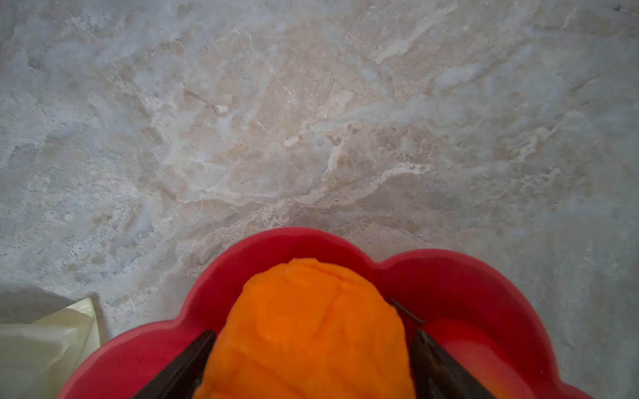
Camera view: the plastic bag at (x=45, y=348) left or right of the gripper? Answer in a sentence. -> Horizontally, the plastic bag at (x=45, y=348) is offset from the gripper to the left.
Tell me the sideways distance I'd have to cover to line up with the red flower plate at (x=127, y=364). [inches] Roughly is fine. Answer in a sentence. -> The lateral move that lines the hand up with the red flower plate at (x=127, y=364) is 3 inches to the left.
